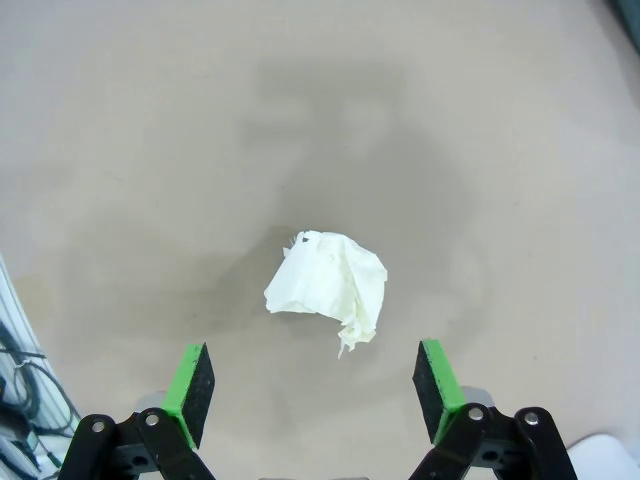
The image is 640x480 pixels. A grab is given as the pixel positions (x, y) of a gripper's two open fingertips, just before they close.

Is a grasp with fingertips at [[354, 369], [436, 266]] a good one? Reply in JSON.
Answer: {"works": false, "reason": "misses"}

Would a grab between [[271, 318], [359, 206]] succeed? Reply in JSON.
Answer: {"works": true}

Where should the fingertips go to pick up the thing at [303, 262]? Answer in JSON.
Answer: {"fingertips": [[269, 240], [390, 307]]}

